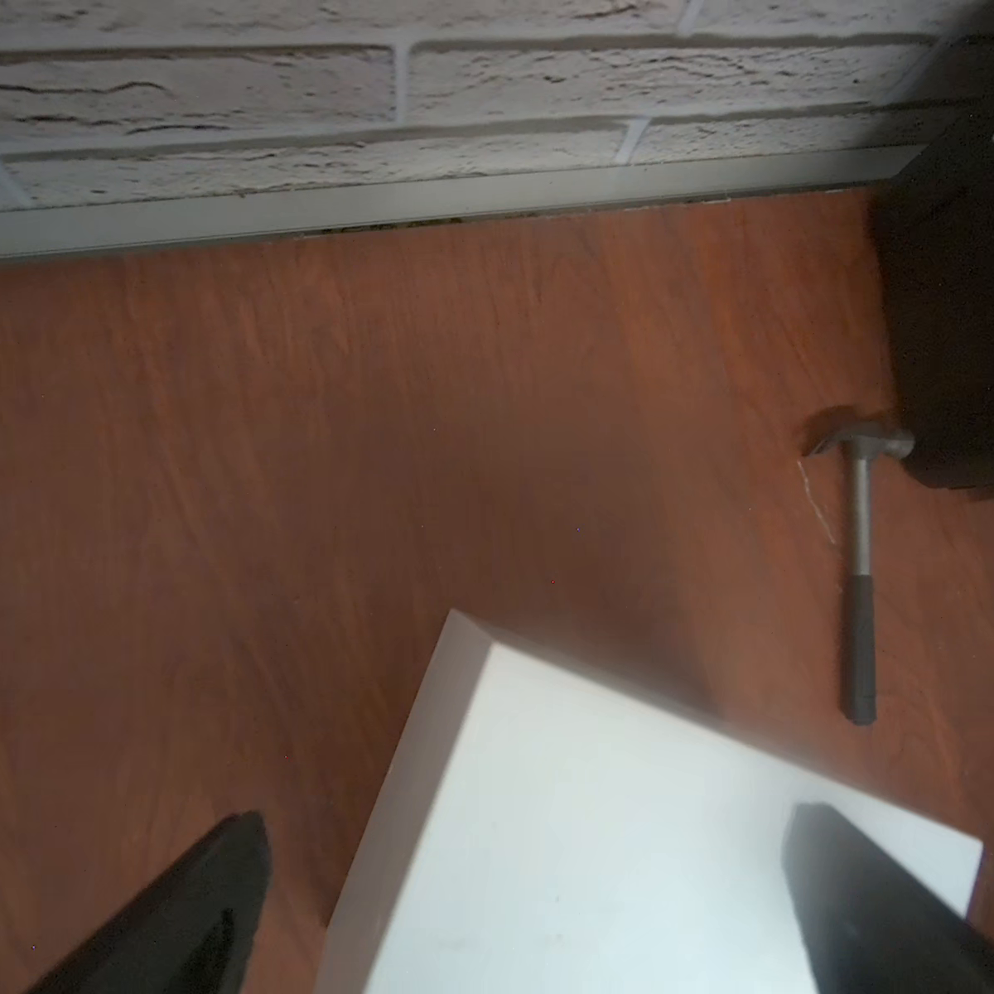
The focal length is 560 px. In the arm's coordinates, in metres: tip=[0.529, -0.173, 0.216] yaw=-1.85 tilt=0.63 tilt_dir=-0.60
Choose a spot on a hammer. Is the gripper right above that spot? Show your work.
Hammer: at (868, 440)
Where the gripper would land: (489, 735)
Offset right in the picture ≈ 0.250 m
Offset up in the picture ≈ 0.116 m
Picture right, in the arm's axes = (cos(yaw), sin(yaw)) = (cos(-1.85), sin(-1.85)) = (-0.276, -0.961)
Picture up, in the arm's axes = (-sin(yaw), cos(yaw)) = (0.961, -0.276)
Move = offset right · picture right + offset up · picture up = 0.250 · (-0.276, -0.961) + 0.116 · (0.961, -0.276) = (0.042, -0.272) m
Goal = tip + move = (0.529, -0.173) + (0.042, -0.272) = (0.571, -0.445) m
Length of the move = √(0.042² + (-0.272)²) = 0.275 m
Lined up (within 0.02 m)? 0.275 ≥ 0.02, so no
